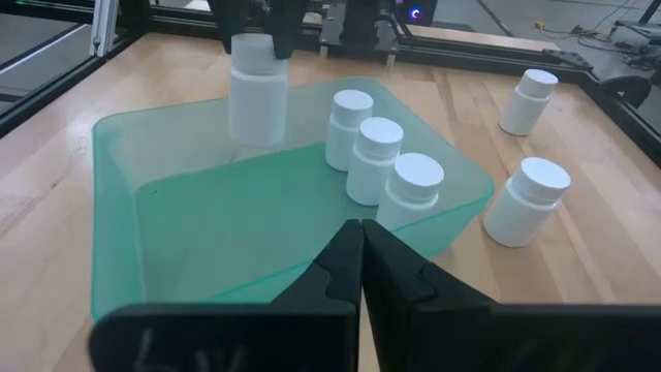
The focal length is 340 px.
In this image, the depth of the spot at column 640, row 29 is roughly 3277 millimetres.
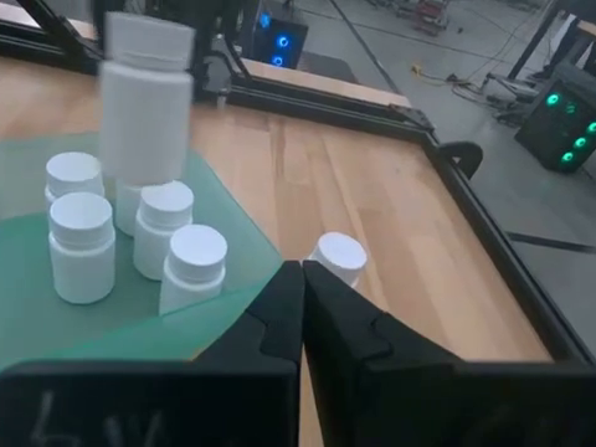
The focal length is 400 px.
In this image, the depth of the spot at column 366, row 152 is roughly 580 millimetres.
